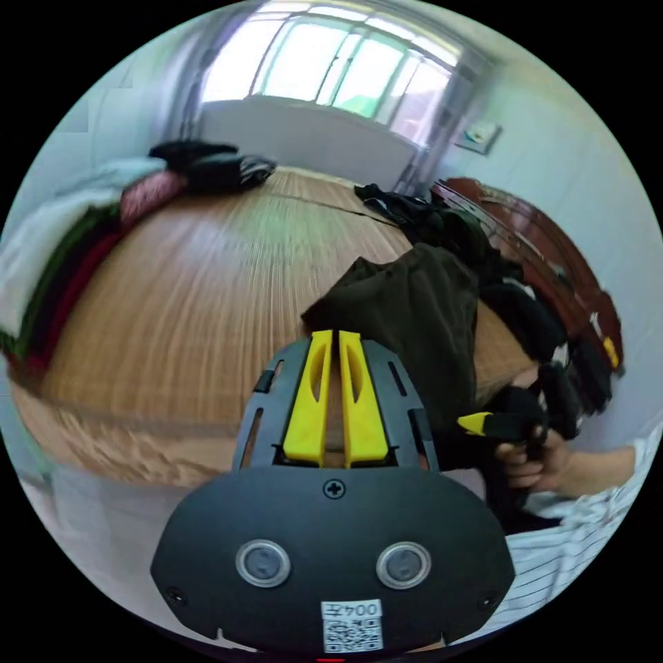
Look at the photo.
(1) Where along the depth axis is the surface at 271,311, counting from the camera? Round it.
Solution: The distance from the camera to the surface at 271,311 is 34 centimetres.
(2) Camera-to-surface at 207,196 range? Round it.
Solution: The distance from the camera to the surface at 207,196 is 59 centimetres.
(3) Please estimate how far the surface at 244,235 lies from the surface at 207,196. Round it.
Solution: The surface at 207,196 lies at a distance from the surface at 244,235 of about 44 centimetres.
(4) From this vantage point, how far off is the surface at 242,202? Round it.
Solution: The surface at 242,202 has a depth from the camera of 61 centimetres.
